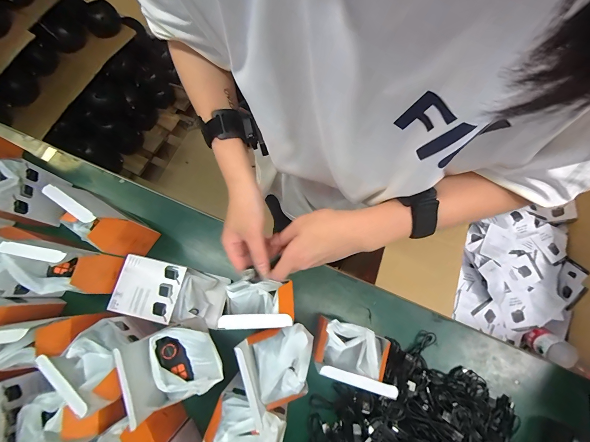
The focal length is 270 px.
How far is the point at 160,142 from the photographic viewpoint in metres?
1.317

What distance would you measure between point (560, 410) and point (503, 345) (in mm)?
117

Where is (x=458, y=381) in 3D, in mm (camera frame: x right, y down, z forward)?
(287, 282, 469)

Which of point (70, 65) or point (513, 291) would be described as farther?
point (70, 65)

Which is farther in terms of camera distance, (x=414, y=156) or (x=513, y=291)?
(x=513, y=291)

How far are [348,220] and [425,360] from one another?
363 mm

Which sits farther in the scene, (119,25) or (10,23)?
(119,25)

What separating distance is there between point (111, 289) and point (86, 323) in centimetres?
6.5

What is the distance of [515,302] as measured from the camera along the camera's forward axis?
0.675 m

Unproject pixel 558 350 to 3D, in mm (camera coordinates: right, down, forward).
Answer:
(623, 307, 633)

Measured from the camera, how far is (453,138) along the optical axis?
195 millimetres

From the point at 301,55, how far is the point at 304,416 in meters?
0.532

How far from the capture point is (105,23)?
3.594ft

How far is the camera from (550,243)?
70.7cm

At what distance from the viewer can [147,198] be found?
1.857 ft

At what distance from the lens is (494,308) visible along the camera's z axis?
663 millimetres

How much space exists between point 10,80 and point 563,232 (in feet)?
5.810

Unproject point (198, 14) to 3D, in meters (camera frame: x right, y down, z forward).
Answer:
(-0.085, -0.182, 0.235)

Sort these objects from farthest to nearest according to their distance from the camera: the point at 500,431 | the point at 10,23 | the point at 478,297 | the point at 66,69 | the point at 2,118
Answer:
the point at 66,69, the point at 2,118, the point at 10,23, the point at 478,297, the point at 500,431

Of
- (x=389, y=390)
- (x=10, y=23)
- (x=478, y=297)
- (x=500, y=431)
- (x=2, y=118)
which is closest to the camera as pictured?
(x=389, y=390)

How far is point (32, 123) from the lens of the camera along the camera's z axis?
971 millimetres

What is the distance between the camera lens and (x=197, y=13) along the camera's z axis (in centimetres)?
23.4

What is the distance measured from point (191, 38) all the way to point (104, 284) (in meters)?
0.404
